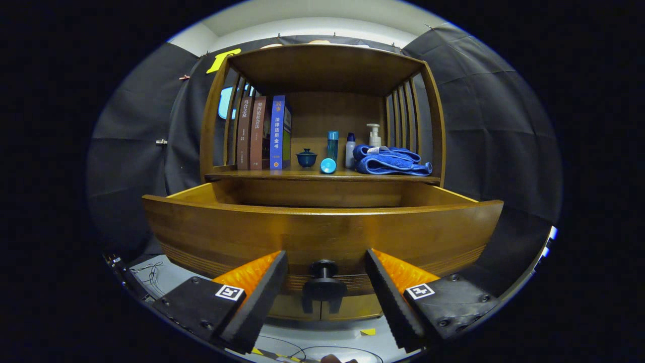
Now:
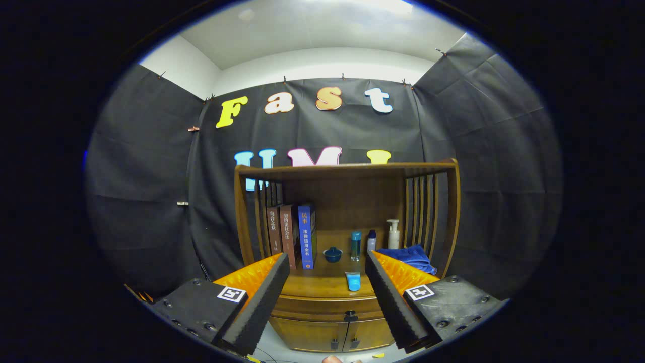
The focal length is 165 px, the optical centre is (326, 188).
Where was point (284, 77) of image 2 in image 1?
[278, 34]
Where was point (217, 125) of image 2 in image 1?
[208, 71]
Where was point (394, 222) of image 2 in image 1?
[374, 126]
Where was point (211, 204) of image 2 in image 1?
[190, 140]
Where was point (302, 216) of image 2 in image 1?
[276, 104]
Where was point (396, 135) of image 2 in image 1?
hidden
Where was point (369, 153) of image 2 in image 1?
hidden
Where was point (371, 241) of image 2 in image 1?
[350, 143]
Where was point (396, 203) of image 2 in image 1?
[377, 117]
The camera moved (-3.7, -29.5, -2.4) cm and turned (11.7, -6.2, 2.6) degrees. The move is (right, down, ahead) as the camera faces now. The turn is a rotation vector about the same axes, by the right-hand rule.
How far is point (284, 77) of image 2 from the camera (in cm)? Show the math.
In image 1: (278, 34)
Lens distortion: too large to triangulate
Depth ≈ 108.5 cm
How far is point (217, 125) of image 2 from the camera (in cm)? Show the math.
In image 1: (208, 71)
Lens distortion: too large to triangulate
Depth ≈ 104.2 cm
